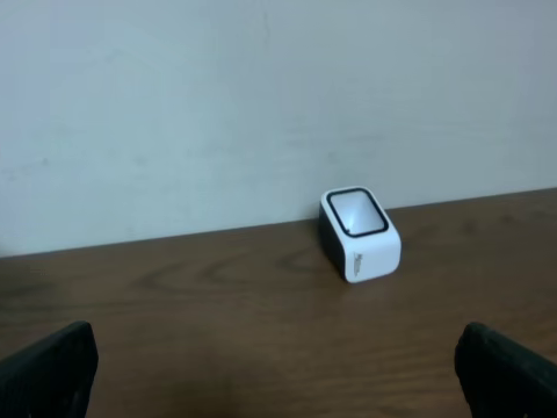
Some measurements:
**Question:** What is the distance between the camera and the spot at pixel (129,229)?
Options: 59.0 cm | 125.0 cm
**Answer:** 59.0 cm

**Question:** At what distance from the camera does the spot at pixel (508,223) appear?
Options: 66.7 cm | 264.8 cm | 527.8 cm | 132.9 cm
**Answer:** 66.7 cm

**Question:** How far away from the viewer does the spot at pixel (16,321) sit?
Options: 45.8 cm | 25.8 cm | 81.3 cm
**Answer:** 45.8 cm

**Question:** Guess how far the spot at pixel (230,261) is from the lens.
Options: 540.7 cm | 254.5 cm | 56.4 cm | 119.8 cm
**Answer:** 56.4 cm

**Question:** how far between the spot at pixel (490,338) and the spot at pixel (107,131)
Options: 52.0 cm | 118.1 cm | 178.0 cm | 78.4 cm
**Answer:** 52.0 cm

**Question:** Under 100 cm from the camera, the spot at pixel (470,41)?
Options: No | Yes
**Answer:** Yes

